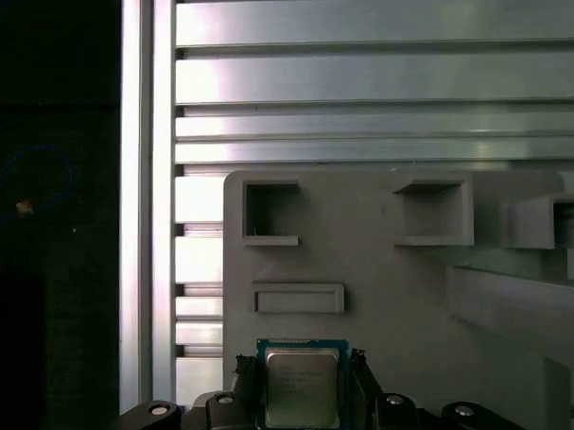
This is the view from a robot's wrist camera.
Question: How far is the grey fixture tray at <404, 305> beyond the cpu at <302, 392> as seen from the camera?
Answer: 9.3 cm farther.

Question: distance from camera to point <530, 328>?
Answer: Around 15.5 cm.

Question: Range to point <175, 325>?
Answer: Approximately 24.5 cm.

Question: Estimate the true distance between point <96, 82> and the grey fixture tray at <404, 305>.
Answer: About 119.6 cm, straight-line.

